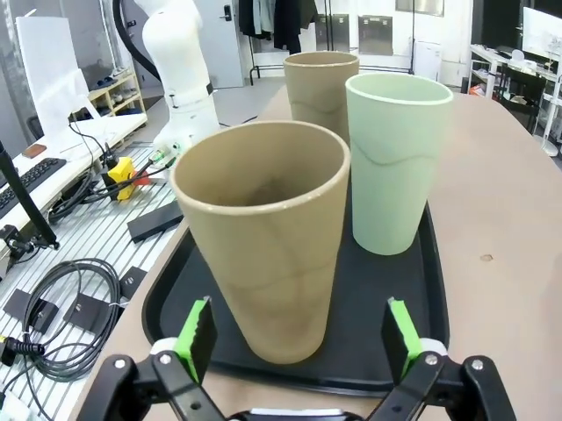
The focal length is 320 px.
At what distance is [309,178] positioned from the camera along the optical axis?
18.9 cm

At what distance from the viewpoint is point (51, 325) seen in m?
0.422

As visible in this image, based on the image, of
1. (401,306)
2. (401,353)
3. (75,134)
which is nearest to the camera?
(401,353)

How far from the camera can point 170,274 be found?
0.974ft

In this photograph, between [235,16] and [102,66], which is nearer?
[102,66]

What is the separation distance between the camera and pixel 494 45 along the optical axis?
297.0 cm

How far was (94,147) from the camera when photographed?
2.681 ft

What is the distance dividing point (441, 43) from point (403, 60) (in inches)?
22.56

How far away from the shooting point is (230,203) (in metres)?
0.195

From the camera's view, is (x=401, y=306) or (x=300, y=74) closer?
(x=401, y=306)

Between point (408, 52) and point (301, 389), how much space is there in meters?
4.225

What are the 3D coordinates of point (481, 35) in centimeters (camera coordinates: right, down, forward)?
(259.0, -240.1, 297.2)

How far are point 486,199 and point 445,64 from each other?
403.8 centimetres

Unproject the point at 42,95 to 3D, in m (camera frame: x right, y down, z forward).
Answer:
(-0.643, -0.337, 0.619)

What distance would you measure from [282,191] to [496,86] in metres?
2.970

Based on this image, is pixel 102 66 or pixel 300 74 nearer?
pixel 300 74

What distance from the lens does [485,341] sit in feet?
0.704

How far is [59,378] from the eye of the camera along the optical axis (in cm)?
34.3

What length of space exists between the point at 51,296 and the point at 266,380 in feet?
1.648

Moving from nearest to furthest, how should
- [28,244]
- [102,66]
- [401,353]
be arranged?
1. [401,353]
2. [28,244]
3. [102,66]

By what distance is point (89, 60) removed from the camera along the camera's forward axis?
271.7cm

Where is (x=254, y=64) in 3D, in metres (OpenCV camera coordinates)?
(-0.382, -2.142, 3.947)

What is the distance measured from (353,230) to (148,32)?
520mm
